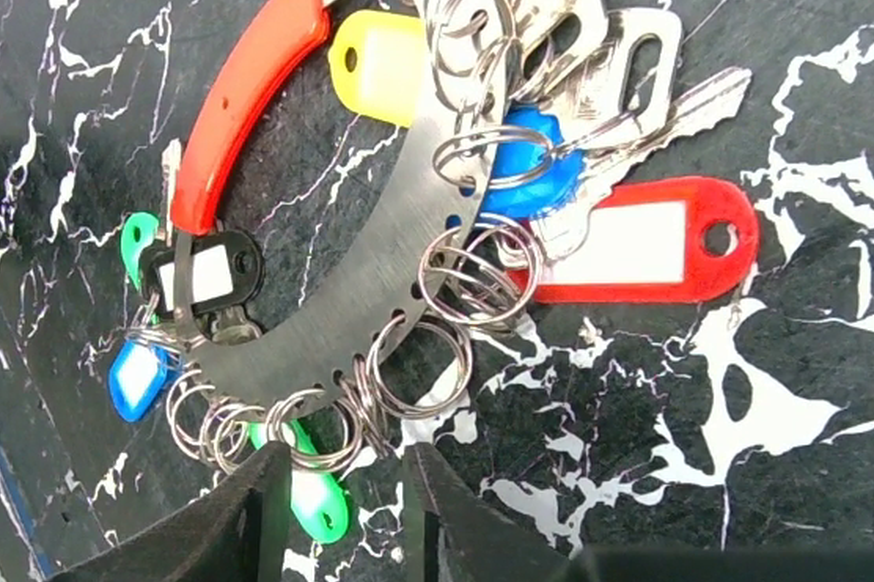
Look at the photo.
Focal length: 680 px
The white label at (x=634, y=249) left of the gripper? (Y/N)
N

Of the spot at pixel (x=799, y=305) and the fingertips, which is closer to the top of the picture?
The spot at pixel (x=799, y=305)

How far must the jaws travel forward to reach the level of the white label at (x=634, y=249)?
Roughly 1.6 cm

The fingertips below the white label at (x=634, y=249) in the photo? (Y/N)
Y

